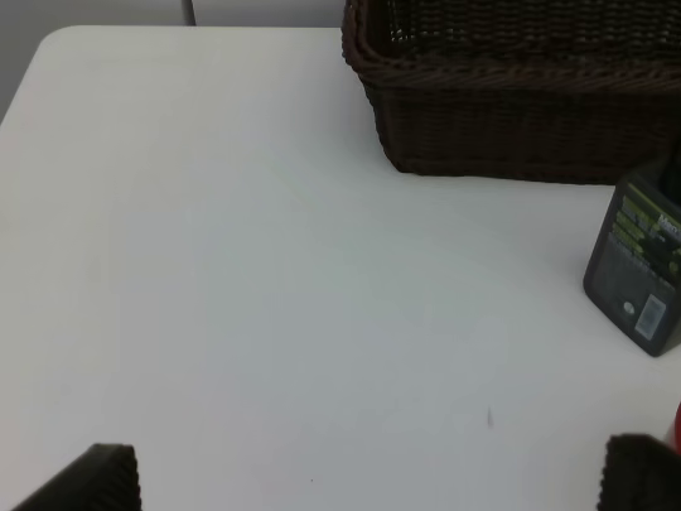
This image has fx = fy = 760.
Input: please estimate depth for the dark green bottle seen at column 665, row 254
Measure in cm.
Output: 40.7 cm
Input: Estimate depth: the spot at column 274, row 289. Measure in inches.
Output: 19.1 in
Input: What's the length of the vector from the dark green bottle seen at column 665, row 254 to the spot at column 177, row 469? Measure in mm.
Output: 283 mm
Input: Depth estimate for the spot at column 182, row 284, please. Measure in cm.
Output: 48.9 cm
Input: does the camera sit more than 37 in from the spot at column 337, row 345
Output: no
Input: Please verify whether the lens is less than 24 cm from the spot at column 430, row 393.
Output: no
